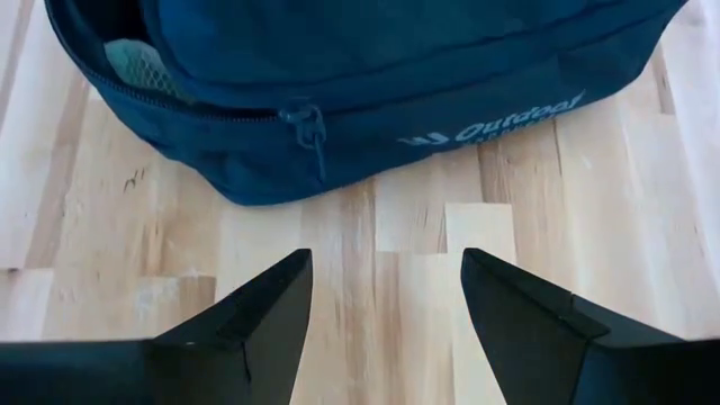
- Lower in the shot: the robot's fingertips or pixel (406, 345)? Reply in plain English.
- In the shot, pixel (406, 345) appears lower than the robot's fingertips.
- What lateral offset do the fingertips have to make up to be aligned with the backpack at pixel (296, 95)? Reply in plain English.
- The side-to-side move that centers the gripper on the backpack at pixel (296, 95) is 3.5 cm left.
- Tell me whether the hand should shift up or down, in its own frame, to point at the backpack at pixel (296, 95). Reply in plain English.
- To aim directly at the backpack at pixel (296, 95), the end effector must shift, in its own frame, up.
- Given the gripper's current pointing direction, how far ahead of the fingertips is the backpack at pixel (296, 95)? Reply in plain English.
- The fingertips would come level with the backpack at pixel (296, 95) after a forward move of 5.2 cm.
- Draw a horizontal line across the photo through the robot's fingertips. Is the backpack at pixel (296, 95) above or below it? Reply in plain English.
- The backpack at pixel (296, 95) appears above the robot's fingertips in the photo.
